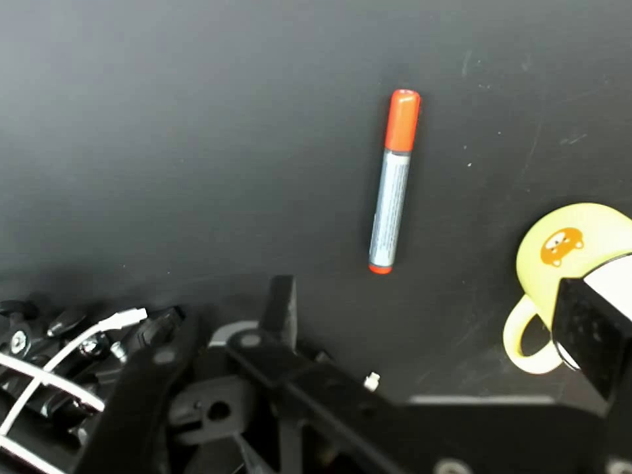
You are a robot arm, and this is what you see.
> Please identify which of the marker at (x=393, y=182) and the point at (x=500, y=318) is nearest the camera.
The marker at (x=393, y=182) is nearer.
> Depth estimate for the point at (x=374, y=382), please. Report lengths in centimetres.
Its depth is about 41.5 cm.
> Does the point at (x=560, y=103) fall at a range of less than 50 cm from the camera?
yes
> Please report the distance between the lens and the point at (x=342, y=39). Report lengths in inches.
The depth is 11.8 in.
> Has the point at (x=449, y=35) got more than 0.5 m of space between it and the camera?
no
